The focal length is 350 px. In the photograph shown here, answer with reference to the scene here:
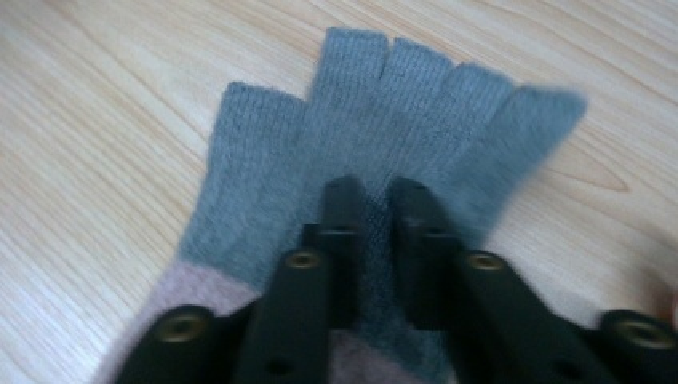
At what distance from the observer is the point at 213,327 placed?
0.058 metres

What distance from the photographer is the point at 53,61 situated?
0.435 ft

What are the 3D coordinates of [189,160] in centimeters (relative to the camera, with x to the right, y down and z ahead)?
(-5.2, -1.1, 12.1)

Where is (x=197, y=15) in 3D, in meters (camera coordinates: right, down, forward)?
(-0.058, -0.074, 0.144)

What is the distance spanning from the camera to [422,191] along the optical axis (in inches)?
3.72

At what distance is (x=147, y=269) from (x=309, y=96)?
2.98 inches

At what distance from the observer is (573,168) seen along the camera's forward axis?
0.416 ft

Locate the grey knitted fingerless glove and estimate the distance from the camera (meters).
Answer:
[376,151], 0.107 meters

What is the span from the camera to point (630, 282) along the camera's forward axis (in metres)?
0.113

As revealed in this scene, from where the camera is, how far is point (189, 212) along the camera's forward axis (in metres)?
0.110

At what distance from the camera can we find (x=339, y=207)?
8.5 cm

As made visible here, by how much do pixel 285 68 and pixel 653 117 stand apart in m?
0.146

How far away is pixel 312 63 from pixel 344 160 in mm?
55

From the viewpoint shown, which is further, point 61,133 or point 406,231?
point 61,133

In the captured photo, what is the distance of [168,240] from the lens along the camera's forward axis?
0.365 feet

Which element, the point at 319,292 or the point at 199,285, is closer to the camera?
the point at 319,292

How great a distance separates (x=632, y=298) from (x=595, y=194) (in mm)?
36

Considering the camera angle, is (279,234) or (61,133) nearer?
(279,234)
